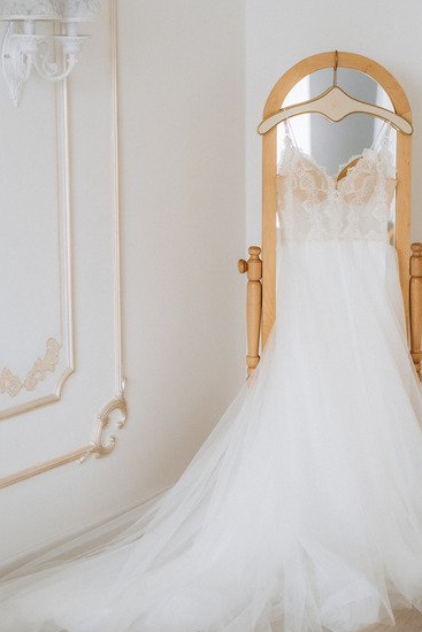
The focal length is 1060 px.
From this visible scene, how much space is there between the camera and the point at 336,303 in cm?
353

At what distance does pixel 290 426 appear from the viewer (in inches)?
134

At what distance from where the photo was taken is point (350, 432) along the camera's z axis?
11.2 ft

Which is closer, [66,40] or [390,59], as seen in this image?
[66,40]

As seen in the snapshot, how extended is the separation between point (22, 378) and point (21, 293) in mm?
268

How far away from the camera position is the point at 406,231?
3.63m

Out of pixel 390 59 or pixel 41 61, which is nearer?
pixel 41 61

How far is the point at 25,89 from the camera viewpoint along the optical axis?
3197mm

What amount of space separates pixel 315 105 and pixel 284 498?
52.2 inches

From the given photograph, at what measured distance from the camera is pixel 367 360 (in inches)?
137

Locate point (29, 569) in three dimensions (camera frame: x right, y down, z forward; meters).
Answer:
(-0.57, 0.79, 3.36)

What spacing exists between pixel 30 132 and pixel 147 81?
629mm

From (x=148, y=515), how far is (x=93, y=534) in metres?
0.24

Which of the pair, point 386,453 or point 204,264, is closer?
point 386,453

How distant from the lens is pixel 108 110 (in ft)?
11.6

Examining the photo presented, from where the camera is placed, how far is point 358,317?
11.5 ft

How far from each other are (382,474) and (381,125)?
1171mm

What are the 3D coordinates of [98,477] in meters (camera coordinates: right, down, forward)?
(-0.39, 0.56, 3.69)

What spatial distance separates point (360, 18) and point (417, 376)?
4.43 feet

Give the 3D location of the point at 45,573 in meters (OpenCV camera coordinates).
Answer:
(-0.50, 0.78, 3.25)

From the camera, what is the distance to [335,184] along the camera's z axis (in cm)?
359
